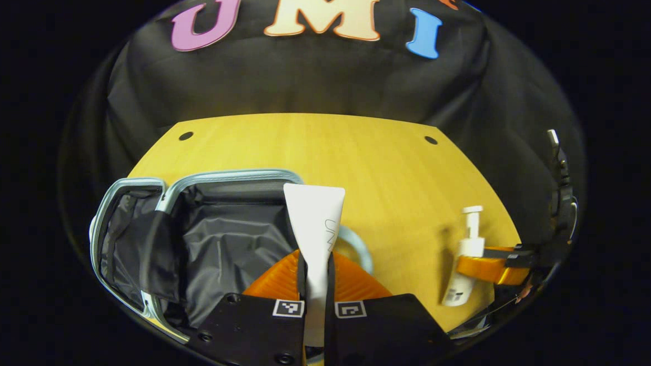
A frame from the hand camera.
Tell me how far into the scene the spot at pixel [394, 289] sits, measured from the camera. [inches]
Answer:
Approximately 8 in.
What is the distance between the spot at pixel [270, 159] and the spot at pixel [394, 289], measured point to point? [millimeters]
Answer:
It comes to 391 mm.
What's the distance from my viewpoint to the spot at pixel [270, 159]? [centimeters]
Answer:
Depth: 40 cm.
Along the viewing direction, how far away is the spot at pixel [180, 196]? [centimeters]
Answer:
Looks like 22 cm.
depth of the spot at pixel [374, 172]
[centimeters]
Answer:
40 cm or so.
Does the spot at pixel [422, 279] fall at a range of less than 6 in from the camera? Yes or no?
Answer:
no
